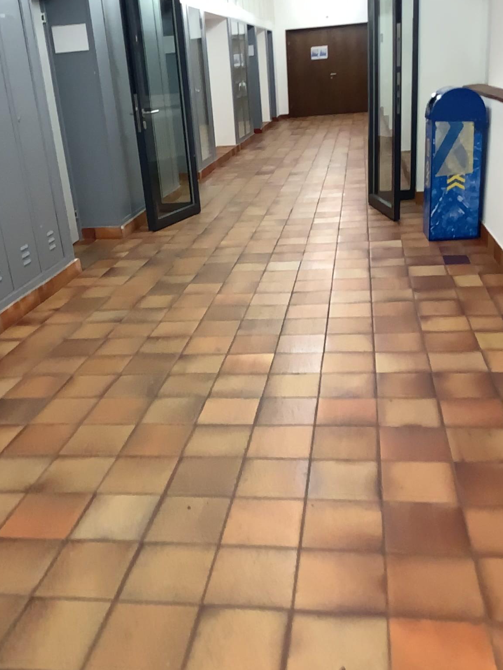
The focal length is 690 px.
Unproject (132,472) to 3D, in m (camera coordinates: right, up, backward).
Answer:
(-0.44, -0.51, -2.55)

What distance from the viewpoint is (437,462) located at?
2466mm

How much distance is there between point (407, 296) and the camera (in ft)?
13.6

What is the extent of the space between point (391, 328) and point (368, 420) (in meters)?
1.00

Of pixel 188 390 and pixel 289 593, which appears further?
pixel 188 390

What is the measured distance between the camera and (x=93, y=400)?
313cm

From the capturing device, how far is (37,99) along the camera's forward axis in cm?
474

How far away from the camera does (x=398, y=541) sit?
6.83ft

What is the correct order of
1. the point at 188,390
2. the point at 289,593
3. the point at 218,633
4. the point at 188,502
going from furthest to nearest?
the point at 188,390 → the point at 188,502 → the point at 289,593 → the point at 218,633

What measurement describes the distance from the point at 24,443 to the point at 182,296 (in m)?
1.83

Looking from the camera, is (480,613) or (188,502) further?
(188,502)

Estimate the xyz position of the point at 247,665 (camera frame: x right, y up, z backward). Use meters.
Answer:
(-0.01, -0.80, -1.68)

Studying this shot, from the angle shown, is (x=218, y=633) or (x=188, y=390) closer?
(x=218, y=633)

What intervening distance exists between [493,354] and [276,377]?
103 centimetres

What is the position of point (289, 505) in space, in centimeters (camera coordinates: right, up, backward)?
(13, -56, -229)

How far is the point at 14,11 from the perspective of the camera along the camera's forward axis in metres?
4.44

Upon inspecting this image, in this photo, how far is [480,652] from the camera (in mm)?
1672

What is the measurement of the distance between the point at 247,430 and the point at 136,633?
1095 mm

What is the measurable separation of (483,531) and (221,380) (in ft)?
4.76

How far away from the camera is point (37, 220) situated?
474cm

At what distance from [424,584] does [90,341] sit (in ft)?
7.99

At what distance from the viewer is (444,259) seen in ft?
15.8

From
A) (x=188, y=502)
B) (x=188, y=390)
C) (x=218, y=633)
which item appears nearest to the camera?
(x=218, y=633)
